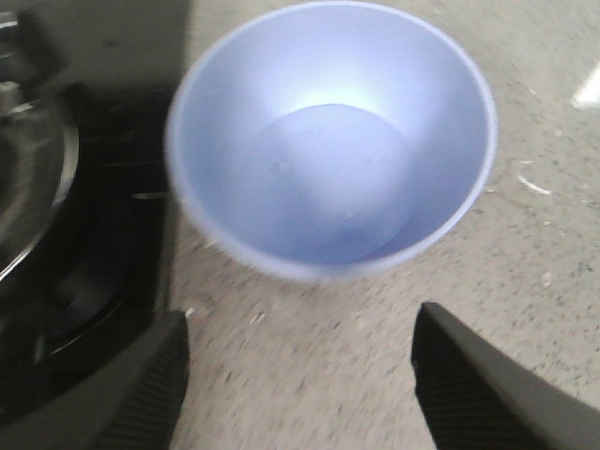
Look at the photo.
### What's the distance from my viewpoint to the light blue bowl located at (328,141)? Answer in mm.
286 mm

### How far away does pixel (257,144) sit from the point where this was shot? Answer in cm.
28.3 cm

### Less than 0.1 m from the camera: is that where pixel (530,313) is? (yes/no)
no

